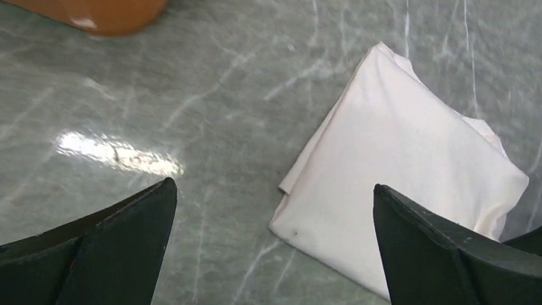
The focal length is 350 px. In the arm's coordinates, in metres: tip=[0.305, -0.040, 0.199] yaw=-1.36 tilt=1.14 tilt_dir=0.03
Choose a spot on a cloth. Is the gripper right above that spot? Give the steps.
Cloth: at (388, 133)
Where the gripper would land: (206, 210)
Gap right in the picture ≈ 0.181 m
Gap up in the picture ≈ 0.085 m
Picture right, in the arm's axes = (cos(yaw), sin(yaw)) = (cos(-1.36), sin(-1.36)) = (0.209, -0.978)
Picture up, in the arm's axes = (-sin(yaw), cos(yaw)) = (0.978, 0.209)
Move = gap right * picture right + gap up * picture up = 0.181 * (0.209, -0.978) + 0.085 * (0.978, 0.209) = (0.121, -0.159) m
Target = tip + move = (0.305, -0.040) + (0.121, -0.159) = (0.426, -0.199) m
Distance to move = sqrt(0.121^2 + (-0.159)^2) = 0.200 m
Lined up (within 0.02 m)? 0.200 >= 0.02, so no
